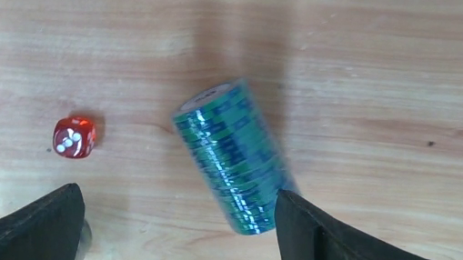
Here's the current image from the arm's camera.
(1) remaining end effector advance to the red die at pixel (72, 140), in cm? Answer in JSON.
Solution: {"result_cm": 4.7}
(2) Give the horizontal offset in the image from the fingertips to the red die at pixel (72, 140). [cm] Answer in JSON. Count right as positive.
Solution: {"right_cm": -5.5}
